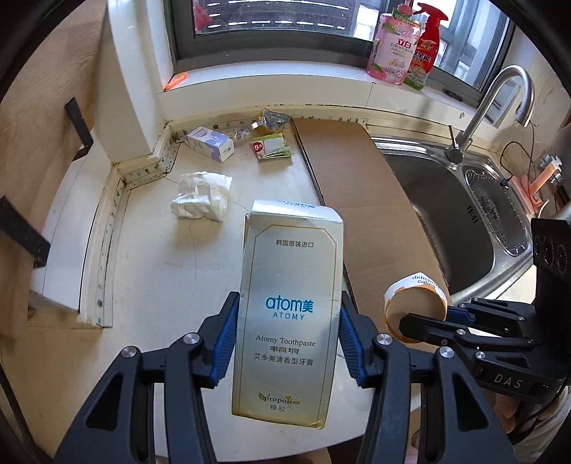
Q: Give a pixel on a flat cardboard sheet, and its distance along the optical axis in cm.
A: <360, 200>, 32.8 cm
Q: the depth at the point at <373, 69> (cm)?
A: 37.0 cm.
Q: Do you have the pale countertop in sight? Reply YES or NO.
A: YES.
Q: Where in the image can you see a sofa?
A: I can't find the sofa in this picture.
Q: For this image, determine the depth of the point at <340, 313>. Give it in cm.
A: 10.2 cm.
